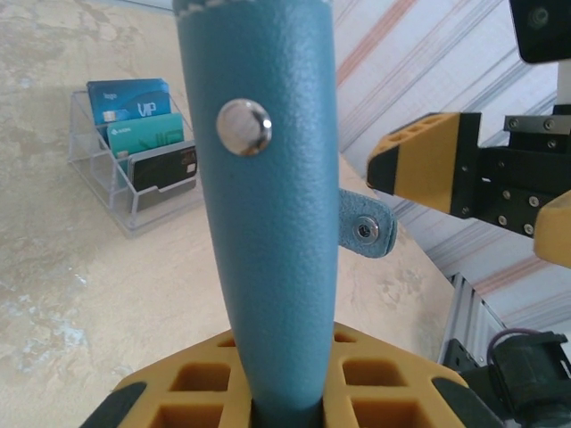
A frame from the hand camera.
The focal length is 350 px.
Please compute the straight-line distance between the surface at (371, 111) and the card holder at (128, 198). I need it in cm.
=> 55.7 centimetres
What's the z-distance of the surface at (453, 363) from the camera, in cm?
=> 50.1 centimetres
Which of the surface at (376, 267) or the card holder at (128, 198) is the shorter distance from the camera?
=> the card holder at (128, 198)
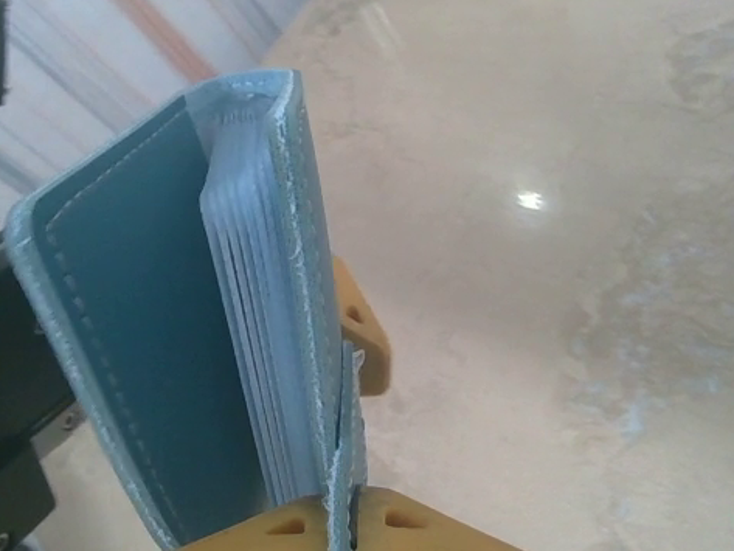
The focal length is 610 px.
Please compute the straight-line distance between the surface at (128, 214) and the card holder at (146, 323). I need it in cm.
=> 1.6 centimetres
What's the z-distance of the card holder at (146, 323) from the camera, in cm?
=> 8.7 centimetres
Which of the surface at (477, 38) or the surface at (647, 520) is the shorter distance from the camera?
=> the surface at (647, 520)
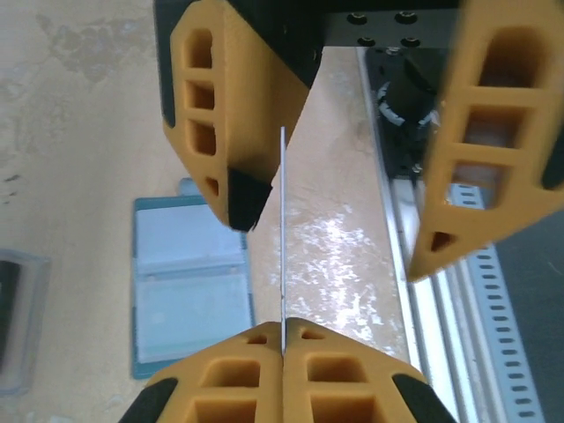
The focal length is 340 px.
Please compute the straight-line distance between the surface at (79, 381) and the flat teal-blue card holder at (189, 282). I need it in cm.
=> 11.3 centimetres
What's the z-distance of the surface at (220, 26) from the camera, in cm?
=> 8.5 centimetres
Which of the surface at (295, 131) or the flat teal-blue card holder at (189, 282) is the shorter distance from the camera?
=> the flat teal-blue card holder at (189, 282)
